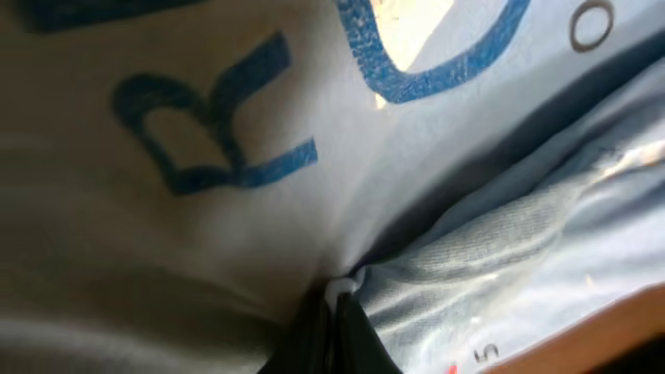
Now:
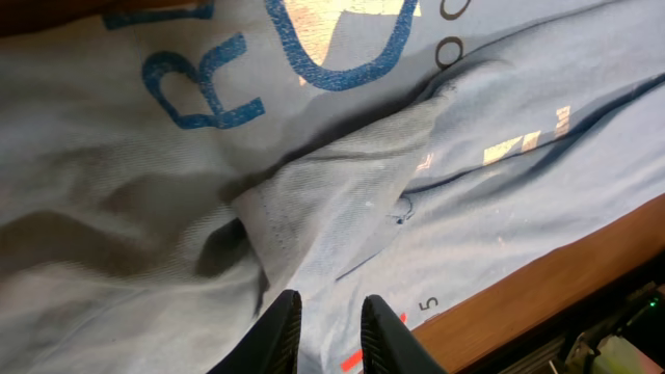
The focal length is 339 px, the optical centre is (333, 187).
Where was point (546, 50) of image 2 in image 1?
out of view
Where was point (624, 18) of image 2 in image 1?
out of view
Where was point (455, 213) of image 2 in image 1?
[546, 251]
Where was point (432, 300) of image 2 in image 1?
[492, 350]
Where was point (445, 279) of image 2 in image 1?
[512, 324]
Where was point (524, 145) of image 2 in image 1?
[645, 163]
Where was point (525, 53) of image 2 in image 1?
out of view
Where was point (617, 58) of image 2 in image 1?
out of view
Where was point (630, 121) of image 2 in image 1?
out of view
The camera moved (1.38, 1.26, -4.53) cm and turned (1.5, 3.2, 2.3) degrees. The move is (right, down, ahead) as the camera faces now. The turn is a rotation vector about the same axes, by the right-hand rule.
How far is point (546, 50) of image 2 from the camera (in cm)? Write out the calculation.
Same point in image 1: out of view, so can't triangulate
Depth by eye ≈ 16.0 cm
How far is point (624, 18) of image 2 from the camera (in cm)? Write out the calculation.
Same point in image 1: out of view, so can't triangulate
Depth by eye ≈ 17.3 cm
